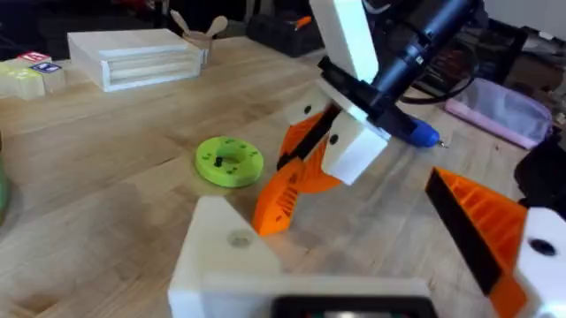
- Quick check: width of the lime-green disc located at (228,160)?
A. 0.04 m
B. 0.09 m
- B.
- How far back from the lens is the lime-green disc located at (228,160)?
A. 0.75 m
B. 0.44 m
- B.
